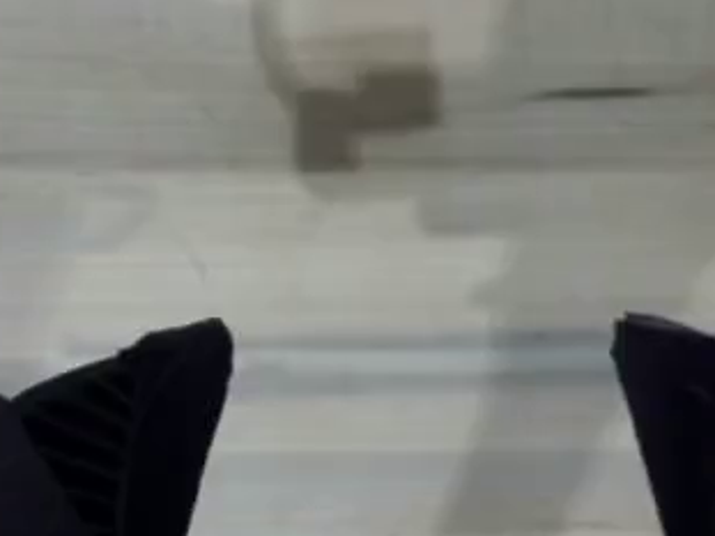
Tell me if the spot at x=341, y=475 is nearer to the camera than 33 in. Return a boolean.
True
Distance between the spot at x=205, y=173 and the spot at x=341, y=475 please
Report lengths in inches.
6.6 in.
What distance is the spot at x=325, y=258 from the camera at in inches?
15.1 in.
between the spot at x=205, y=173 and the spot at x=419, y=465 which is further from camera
The spot at x=419, y=465.
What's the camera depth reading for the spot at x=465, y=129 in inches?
14.1 in.
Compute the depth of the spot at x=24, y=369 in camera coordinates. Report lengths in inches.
16.1 in.
